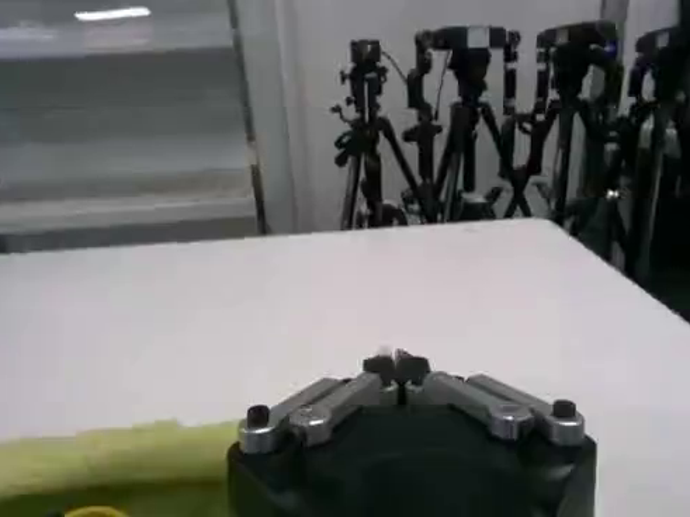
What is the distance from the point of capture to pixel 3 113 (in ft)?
4.601

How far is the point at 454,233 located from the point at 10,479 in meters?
0.495

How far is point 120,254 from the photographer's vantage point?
62.9cm

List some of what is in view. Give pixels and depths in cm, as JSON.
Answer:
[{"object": "T-shirt", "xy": [58, 464], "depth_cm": 27.9}]

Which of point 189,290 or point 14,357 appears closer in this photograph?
point 14,357

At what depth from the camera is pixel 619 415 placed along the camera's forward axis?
27.2 cm

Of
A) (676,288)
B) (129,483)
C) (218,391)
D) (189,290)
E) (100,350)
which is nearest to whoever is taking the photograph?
(129,483)

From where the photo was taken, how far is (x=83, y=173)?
4.761 ft

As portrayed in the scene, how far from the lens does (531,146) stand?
133.6cm

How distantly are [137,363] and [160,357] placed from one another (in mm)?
18

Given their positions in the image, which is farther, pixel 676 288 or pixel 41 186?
pixel 41 186

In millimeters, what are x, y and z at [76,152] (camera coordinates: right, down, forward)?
(-782, -310, 1433)

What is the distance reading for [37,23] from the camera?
1.359 metres

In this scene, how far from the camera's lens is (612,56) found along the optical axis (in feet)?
3.258

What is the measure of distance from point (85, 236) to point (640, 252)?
157.6 centimetres

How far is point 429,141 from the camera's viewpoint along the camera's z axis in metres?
1.151

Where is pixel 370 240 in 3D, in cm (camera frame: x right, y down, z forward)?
(3.4, -2.3, 61.0)

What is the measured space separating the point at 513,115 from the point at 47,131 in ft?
4.376
